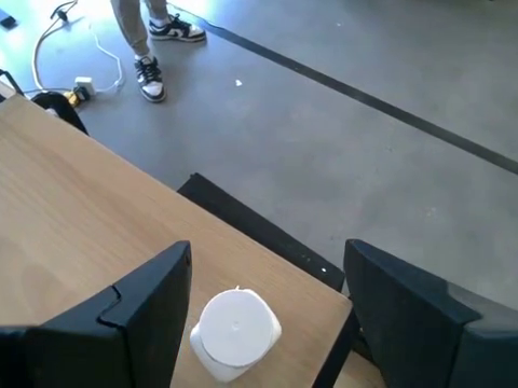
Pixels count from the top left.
how far forward must the claw go to be level with the white bottle -> 4.8 centimeters
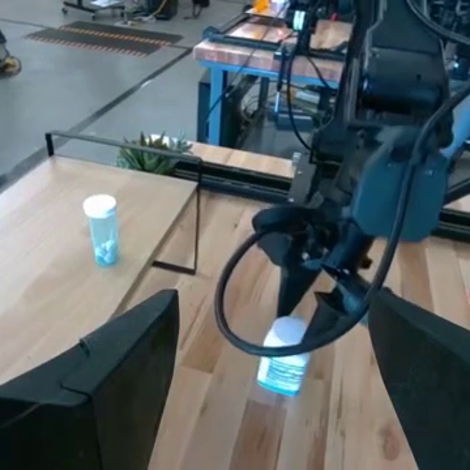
how far forward must the claw go to be level with the small white bottle at (281, 374) -> 26.9 centimeters
